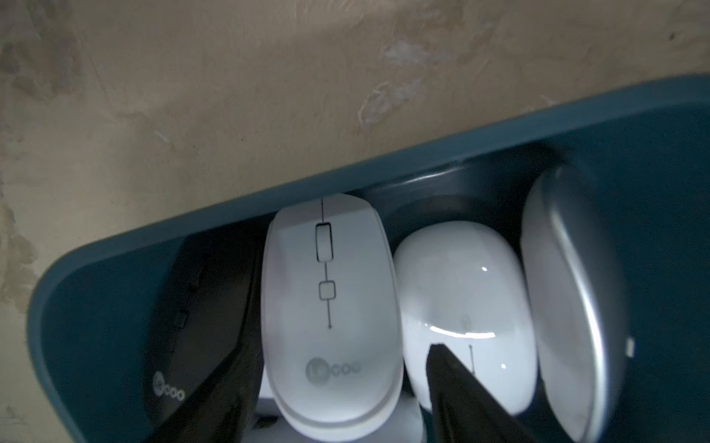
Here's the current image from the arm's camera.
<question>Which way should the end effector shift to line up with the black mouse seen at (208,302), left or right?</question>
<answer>left</answer>
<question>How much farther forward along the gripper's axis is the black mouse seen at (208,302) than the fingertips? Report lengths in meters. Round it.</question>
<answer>0.02 meters</answer>
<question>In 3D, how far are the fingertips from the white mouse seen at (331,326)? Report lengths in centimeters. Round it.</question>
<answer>1 centimeter</answer>
